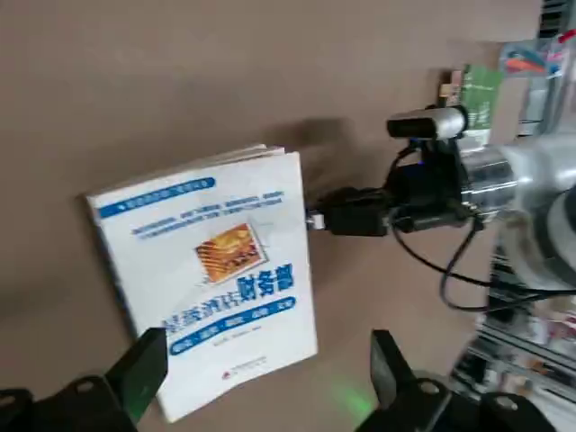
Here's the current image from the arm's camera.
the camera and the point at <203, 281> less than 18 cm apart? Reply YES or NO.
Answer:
NO.
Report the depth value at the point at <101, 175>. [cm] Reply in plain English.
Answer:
The point at <101, 175> is at a depth of 25.7 cm.
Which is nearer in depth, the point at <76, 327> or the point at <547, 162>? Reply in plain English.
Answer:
Of the point at <76, 327> and the point at <547, 162>, the one in front from the camera's view is the point at <76, 327>.
